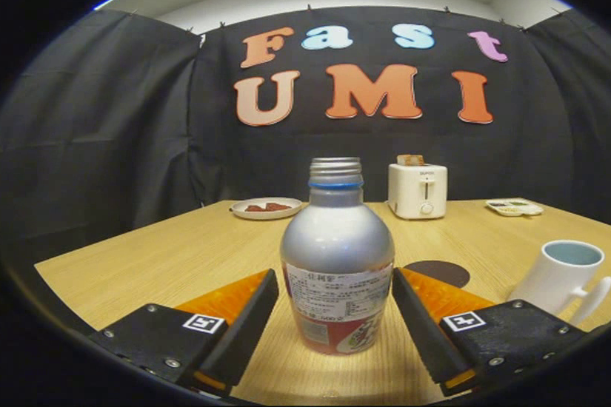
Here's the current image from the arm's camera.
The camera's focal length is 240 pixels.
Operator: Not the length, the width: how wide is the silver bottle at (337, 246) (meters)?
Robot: Approx. 0.066 meters.
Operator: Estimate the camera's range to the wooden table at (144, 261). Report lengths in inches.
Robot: Approx. 12.6 inches.
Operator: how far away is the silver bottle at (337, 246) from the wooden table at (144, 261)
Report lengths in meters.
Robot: Approx. 0.398 meters.
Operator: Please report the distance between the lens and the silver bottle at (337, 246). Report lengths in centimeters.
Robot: Approx. 12.3 centimeters.
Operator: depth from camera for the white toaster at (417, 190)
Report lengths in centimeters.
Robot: Approx. 53.7 centimeters.
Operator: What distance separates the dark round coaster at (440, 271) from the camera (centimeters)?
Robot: Approx. 28.9 centimeters.
